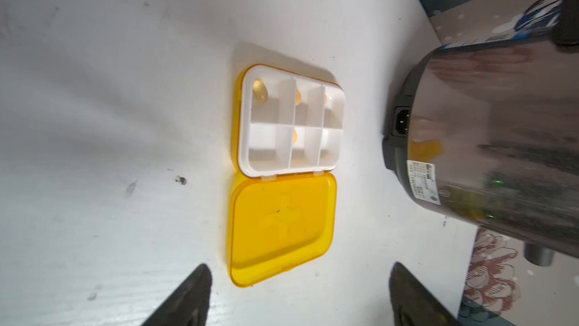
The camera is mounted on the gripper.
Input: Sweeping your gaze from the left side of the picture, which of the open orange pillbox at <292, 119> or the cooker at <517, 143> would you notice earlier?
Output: the open orange pillbox
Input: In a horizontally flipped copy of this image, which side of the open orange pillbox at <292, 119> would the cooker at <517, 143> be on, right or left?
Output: left
